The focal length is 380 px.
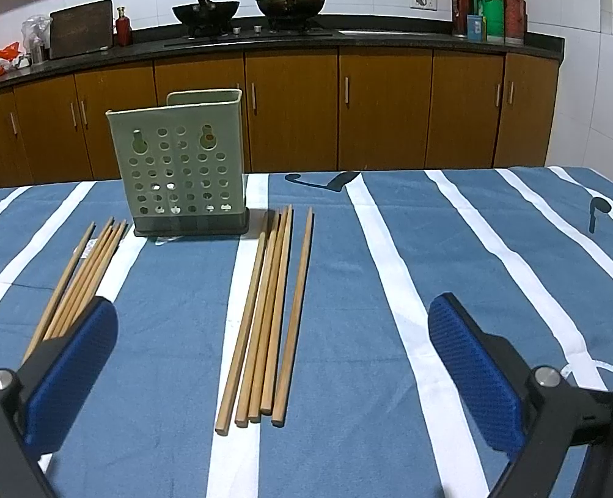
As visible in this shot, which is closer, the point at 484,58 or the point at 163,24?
the point at 484,58

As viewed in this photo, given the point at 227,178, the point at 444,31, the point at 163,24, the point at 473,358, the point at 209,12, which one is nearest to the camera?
the point at 473,358

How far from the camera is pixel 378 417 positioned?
219 mm

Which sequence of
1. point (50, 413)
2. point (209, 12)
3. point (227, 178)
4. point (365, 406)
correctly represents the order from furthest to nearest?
point (209, 12), point (227, 178), point (365, 406), point (50, 413)

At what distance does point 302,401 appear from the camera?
0.757 feet

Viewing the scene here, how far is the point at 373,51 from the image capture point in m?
1.351

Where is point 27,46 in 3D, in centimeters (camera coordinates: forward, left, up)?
(147.8, 160.9, 111.5)

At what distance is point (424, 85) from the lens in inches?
57.01

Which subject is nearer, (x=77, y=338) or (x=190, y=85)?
(x=77, y=338)

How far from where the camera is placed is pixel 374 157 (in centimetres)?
162.1

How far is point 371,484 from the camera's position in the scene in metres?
0.179

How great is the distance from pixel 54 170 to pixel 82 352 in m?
1.863

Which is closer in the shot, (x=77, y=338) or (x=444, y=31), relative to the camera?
(x=77, y=338)

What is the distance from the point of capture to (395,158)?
163.5 cm

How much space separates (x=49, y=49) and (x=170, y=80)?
1055mm

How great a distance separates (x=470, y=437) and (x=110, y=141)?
1685 millimetres

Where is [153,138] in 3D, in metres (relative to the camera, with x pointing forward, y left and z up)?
(0.325, 0.146, 0.103)

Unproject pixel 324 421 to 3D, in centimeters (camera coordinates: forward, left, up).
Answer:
(21.7, -1.3, -10.9)

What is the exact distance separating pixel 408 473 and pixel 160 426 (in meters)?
0.151

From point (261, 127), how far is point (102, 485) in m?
1.484

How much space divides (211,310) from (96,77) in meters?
1.472

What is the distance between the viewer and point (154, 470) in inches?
7.10

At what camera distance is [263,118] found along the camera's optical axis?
147.5 cm
